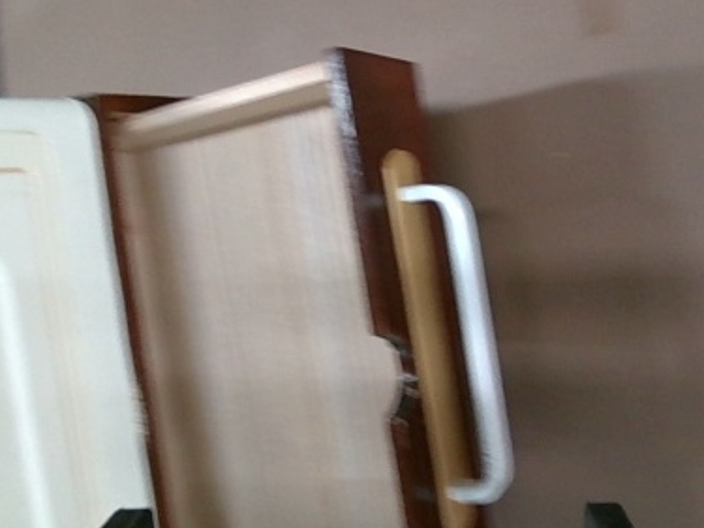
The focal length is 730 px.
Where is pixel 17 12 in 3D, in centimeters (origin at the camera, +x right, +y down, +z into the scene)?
(-34.2, -26.0, 77.5)

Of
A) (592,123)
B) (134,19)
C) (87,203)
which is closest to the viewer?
(87,203)

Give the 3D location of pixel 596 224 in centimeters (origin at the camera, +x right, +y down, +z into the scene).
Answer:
(16.1, -2.6, 46.7)

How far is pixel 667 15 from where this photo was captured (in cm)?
42.0

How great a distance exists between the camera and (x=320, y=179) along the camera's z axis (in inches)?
18.71

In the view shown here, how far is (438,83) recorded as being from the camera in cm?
51.4

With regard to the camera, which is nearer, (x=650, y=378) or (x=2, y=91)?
(x=650, y=378)

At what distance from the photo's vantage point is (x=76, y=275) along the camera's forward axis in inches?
16.38

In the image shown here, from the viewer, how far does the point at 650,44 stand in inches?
16.85

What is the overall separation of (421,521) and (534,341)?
6.77 inches

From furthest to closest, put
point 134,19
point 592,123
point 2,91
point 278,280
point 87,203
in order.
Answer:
point 2,91, point 134,19, point 278,280, point 592,123, point 87,203

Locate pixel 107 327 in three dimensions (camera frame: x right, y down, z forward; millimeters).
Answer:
(-138, 36, 430)

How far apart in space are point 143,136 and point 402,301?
0.210 m

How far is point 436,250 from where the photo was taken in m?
0.398

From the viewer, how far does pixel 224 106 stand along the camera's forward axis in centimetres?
47.3

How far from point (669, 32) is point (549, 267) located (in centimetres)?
16.8

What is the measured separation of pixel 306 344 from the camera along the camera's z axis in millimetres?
490

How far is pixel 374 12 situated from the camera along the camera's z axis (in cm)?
53.5

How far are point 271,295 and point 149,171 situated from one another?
11.2cm

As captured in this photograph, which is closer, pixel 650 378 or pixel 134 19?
pixel 650 378

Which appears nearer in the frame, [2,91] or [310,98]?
[310,98]

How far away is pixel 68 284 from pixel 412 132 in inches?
8.16

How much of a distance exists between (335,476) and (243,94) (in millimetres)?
258
